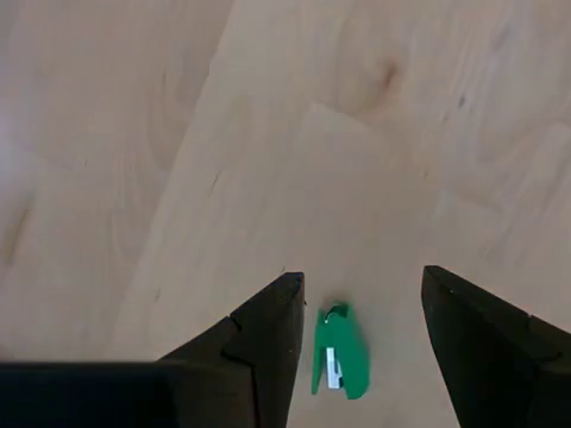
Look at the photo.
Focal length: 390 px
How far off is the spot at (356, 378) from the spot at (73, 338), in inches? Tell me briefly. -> Roughly 5.6 in.
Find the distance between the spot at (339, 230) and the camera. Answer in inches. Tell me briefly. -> It's roughly 6.7 in from the lens.
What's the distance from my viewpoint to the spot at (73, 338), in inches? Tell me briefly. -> 8.0 in from the camera.
